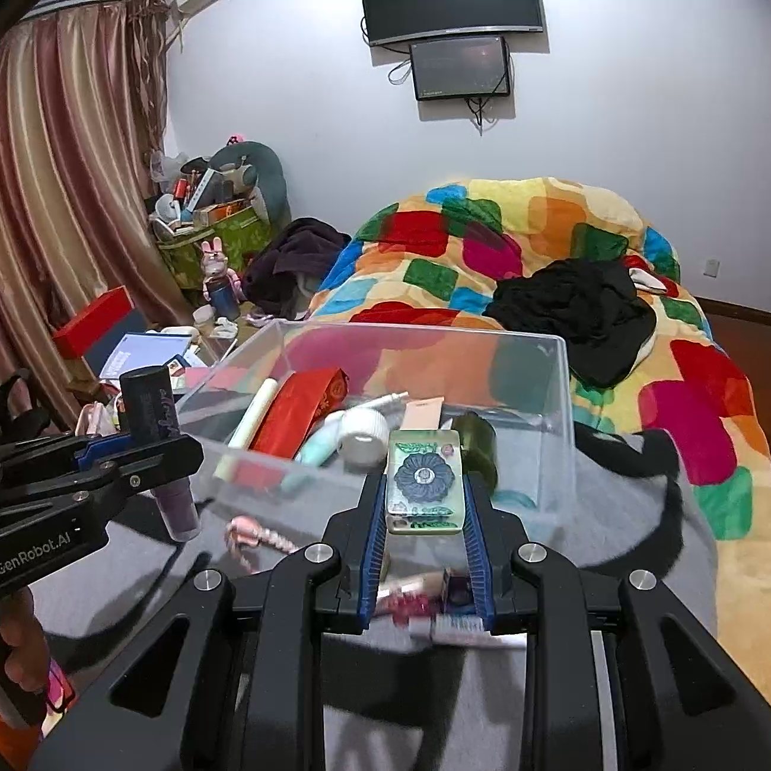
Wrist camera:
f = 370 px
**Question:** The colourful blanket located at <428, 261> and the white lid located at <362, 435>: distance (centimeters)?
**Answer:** It comes to 56.8 cm.

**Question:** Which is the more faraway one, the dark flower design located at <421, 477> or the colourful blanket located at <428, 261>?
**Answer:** That would be the colourful blanket.

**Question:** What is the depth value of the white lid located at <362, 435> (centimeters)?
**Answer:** Estimated at 24.6 cm.

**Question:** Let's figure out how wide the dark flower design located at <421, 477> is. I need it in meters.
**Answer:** 0.018 m wide.

